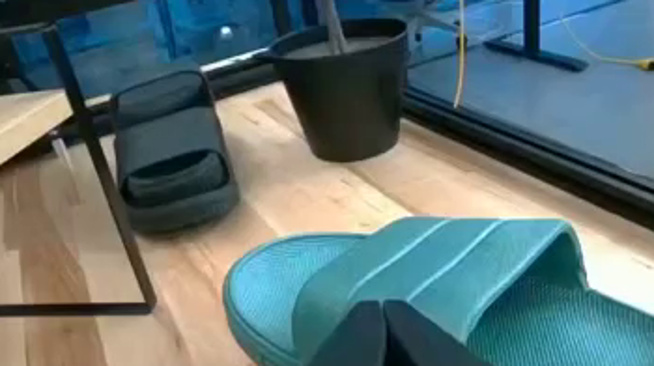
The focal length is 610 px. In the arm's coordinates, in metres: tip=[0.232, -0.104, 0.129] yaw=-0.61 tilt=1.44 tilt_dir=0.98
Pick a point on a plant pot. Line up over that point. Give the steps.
Plant pot: at (344, 88)
Spot straight below the gripper: below the image
Gap right in the image ≈ -0.011 m
Gap up in the image ≈ 0.394 m
Image right, in the arm's axes = (cos(yaw), sin(yaw)) = (cos(-0.61), sin(-0.61)) = (0.820, -0.573)
Image up, in the arm's axes = (-sin(yaw), cos(yaw)) = (0.573, 0.820)
Move = gap right × image right + gap up × image up = -0.011 × (0.820, -0.573) + 0.394 × (0.573, 0.820) = (0.217, 0.329) m
Target = tip + move = (0.232, -0.104) + (0.217, 0.329) = (0.449, 0.225) m
Length of the move = √(0.217² + 0.329²) = 0.394 m
Lined up before moving (within 0.02 m)? 0.394 ≥ 0.02, so no
